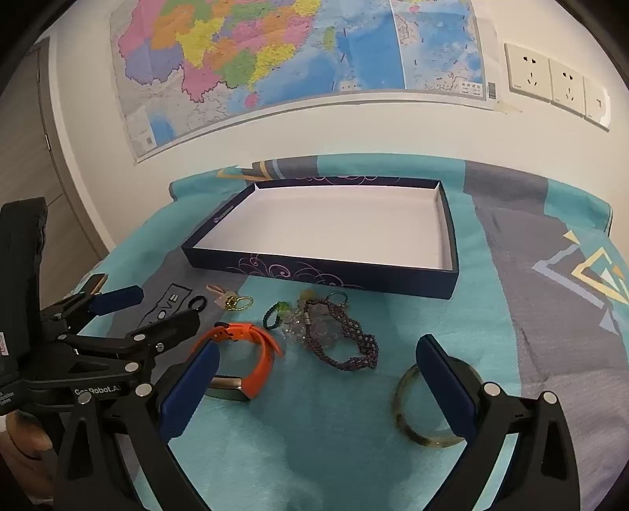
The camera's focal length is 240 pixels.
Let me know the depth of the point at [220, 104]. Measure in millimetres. 409 millimetres
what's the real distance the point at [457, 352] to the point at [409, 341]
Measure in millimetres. 38 millimetres
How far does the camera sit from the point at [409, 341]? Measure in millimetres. 157 millimetres
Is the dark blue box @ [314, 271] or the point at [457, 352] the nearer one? the point at [457, 352]
